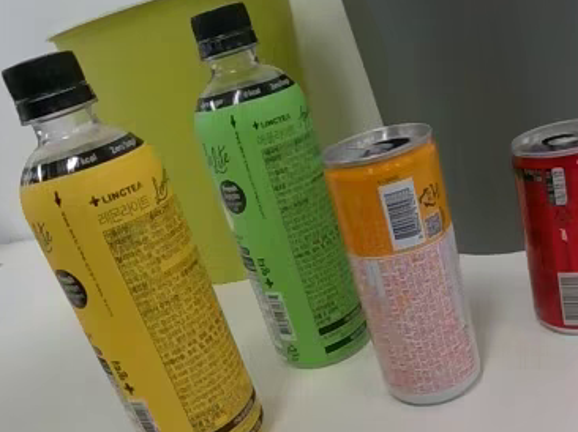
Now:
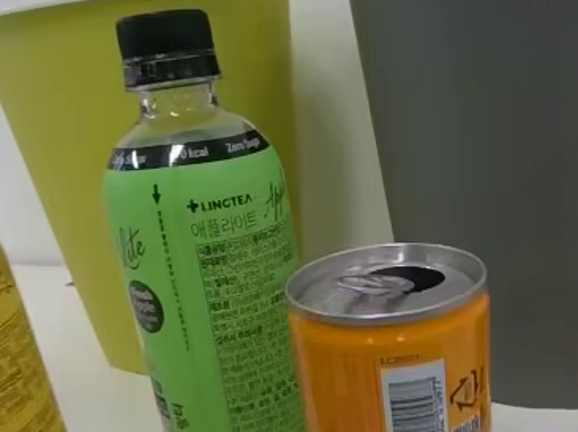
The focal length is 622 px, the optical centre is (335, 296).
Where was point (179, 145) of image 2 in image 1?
[240, 90]
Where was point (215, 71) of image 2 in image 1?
[254, 40]
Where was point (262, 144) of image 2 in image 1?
[291, 82]
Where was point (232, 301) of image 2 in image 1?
[287, 183]
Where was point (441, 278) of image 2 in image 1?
[407, 140]
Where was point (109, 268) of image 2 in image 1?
[182, 203]
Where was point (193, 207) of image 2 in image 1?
[256, 126]
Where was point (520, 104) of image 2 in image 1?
[460, 29]
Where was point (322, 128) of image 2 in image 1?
[325, 73]
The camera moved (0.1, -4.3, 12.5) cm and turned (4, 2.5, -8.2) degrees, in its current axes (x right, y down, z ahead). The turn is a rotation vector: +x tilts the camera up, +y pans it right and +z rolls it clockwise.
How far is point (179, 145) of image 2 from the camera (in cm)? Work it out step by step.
In image 1: (240, 90)
Lens distortion: small
Without the rotation = (240, 90) rotated by (-4, -2.5, 8.2) degrees = (241, 123)
Parallax in x = 241 - 179 = 62 px
Pixels from centre = 241 - 335 = -94 px
Depth = (focal length * move right - pixels from centre * move ahead) / parallax = (622 * 0.1 - (-94) * 12.5) / 62 = (62.2 - (-1175)) / 62 = 1237.2 / 62 = 20.0 cm
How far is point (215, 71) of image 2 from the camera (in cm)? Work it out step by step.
In image 1: (254, 40)
Lens distortion: small
Without the rotation = (254, 40) rotated by (-4, -2.5, 8.2) degrees = (262, 78)
Parallax in x = 262 - 215 = 47 px
Pixels from centre = 262 - 335 = -73 px
Depth = (focal length * move right - pixels from centre * move ahead) / parallax = (622 * 0.1 - (-73) * 12.5) / 47 = (62.2 - (-912.5)) / 47 = 974.7 / 47 = 20.7 cm
